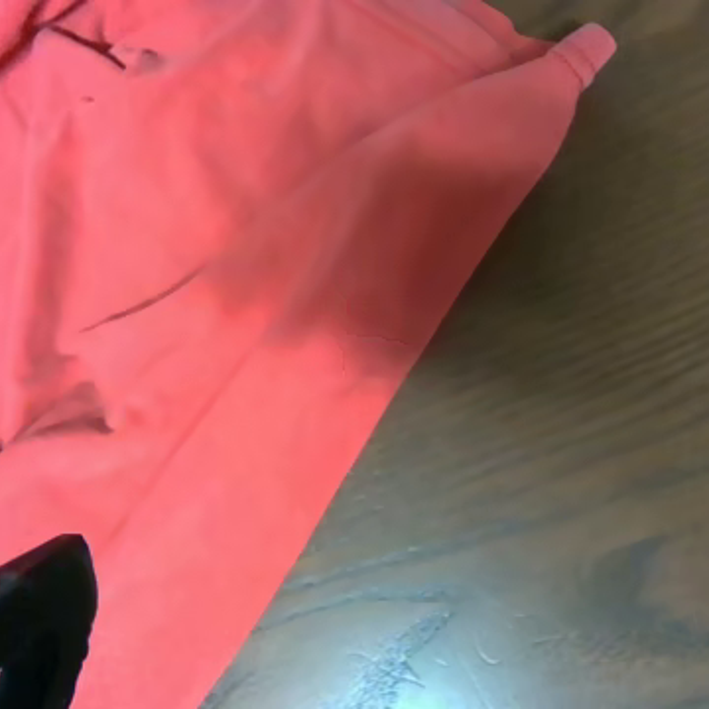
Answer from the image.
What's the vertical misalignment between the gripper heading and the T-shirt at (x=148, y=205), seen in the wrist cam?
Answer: 1.6 cm up
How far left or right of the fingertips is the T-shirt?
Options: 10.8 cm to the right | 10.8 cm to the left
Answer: 10.8 cm to the left
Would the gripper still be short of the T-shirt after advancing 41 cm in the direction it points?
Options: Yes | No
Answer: No
